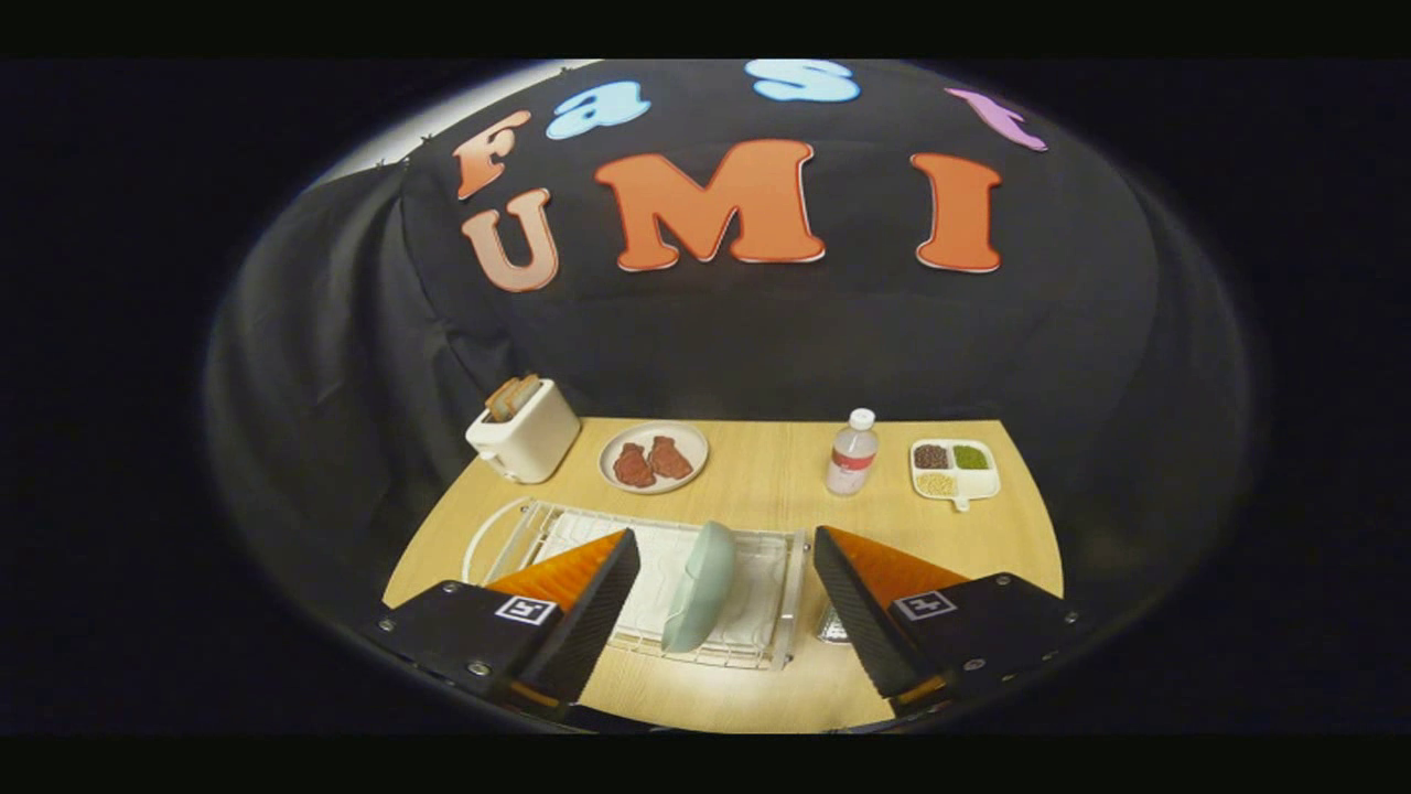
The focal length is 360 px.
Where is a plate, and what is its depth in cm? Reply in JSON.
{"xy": [692, 448], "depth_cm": 63.6}
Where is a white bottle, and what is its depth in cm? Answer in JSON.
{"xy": [854, 444], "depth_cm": 43.9}
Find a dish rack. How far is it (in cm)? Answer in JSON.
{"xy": [752, 637], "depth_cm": 35.5}
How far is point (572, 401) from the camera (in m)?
0.871
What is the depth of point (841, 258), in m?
0.486
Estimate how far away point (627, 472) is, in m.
0.601
